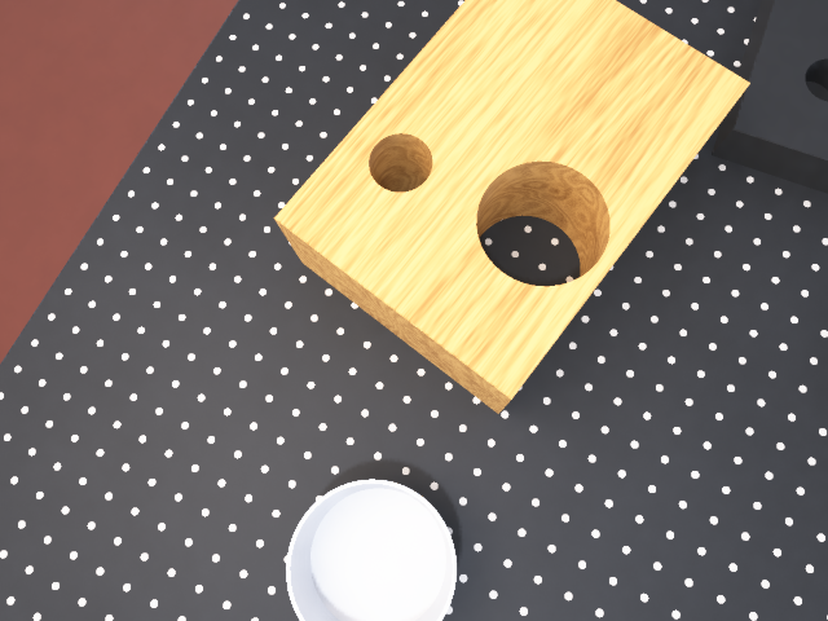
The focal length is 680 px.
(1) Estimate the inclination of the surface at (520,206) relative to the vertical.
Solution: 0°
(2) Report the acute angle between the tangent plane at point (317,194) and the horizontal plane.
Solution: 0°
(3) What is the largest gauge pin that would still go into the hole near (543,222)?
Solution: 5.1 centimeters
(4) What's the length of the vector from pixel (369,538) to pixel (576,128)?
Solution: 18.8 centimeters
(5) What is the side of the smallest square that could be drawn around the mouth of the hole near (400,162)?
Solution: 2.5 centimeters
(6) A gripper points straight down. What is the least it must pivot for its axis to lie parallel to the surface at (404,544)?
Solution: 90°
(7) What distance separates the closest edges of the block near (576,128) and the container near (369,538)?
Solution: 4.7 centimeters
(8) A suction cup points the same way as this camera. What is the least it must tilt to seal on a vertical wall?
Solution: 76°
